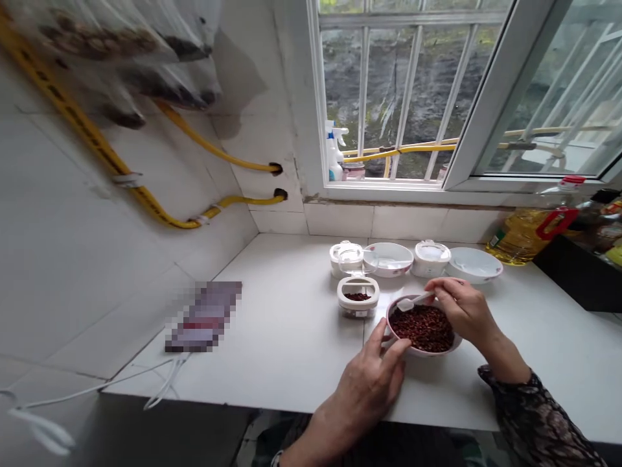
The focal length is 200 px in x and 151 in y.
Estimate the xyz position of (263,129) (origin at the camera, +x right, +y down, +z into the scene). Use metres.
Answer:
(-0.098, -0.298, 0.473)

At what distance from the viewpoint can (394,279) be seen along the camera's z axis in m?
0.470

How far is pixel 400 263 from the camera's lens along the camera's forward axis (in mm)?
483

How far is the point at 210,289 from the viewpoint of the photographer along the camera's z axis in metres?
0.506

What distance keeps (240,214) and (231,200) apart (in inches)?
2.53

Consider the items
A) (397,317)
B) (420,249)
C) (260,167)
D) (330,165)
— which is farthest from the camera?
(330,165)

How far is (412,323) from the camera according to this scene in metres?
0.328

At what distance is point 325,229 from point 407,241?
27.9cm

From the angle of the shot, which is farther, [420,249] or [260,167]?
[260,167]

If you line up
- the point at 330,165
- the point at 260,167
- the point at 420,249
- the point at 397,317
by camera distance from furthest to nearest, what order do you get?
the point at 330,165, the point at 260,167, the point at 420,249, the point at 397,317

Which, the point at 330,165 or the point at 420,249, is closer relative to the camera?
the point at 420,249

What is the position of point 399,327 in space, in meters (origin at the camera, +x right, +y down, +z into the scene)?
(0.154, 0.218, 0.330)

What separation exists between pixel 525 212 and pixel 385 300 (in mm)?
429

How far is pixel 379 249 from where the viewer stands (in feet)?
1.631

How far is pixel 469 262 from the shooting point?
0.455 m

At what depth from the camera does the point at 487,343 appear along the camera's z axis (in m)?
0.210

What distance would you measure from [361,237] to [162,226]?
1.506ft

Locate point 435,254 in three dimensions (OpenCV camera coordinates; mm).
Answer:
(274, 60, 402)

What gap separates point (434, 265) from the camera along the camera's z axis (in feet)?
1.314

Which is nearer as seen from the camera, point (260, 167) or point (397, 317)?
point (397, 317)

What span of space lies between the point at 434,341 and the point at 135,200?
53.3 cm

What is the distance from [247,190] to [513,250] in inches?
29.39

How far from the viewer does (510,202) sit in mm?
446
